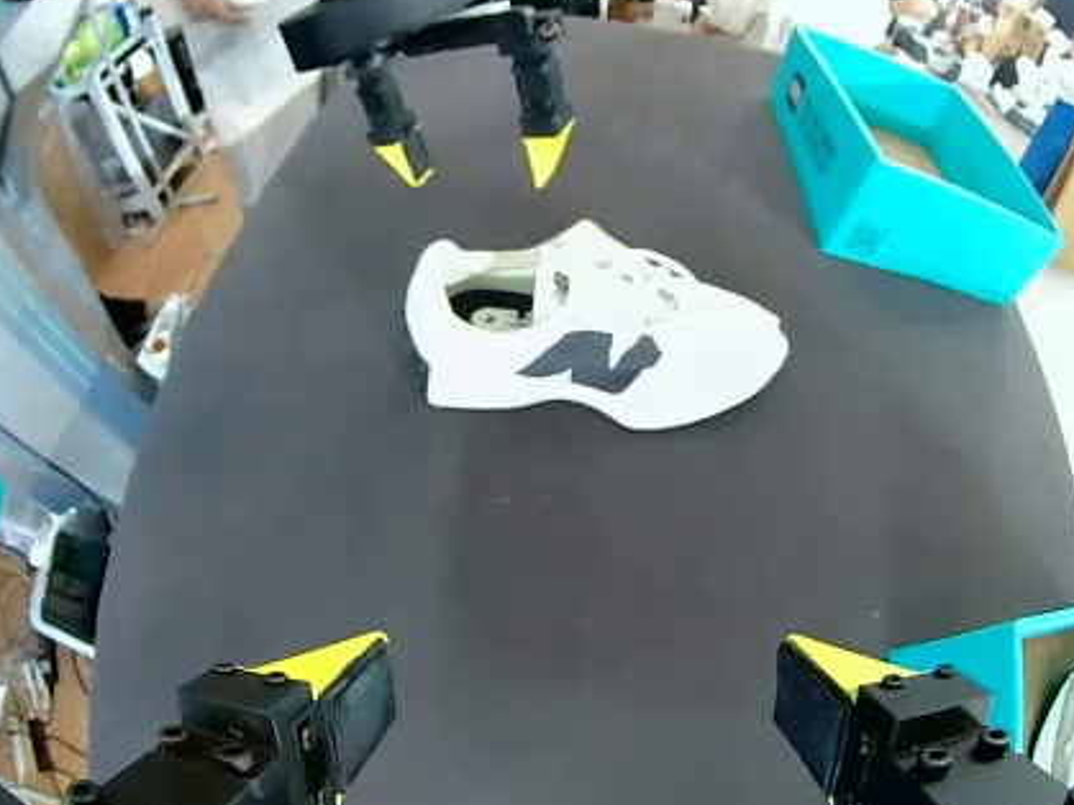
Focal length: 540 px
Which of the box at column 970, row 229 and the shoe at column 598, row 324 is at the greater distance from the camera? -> the box
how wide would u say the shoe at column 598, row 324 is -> 12.3 cm
